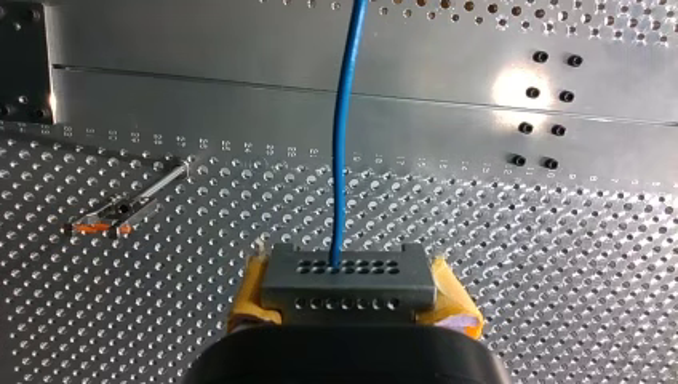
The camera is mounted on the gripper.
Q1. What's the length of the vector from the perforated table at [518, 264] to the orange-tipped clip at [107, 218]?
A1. 36.8 cm

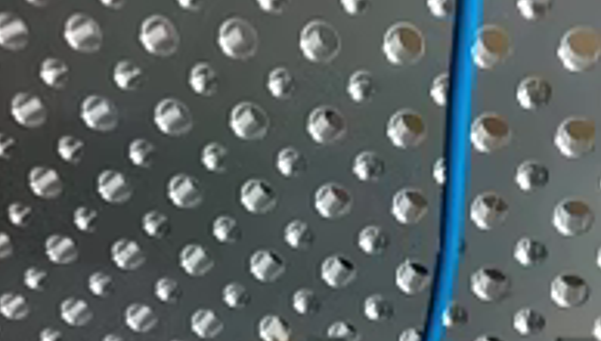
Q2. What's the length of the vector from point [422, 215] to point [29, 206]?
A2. 11.0 cm

